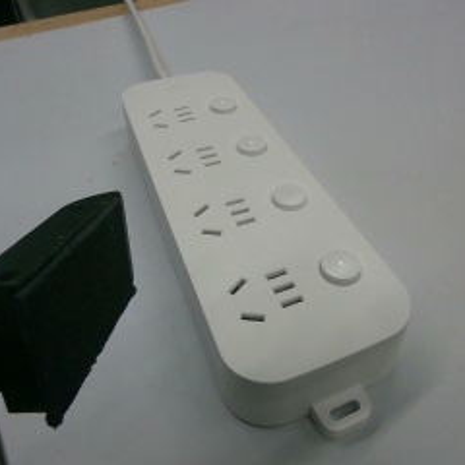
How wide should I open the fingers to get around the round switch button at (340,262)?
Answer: 1.4 cm wide.
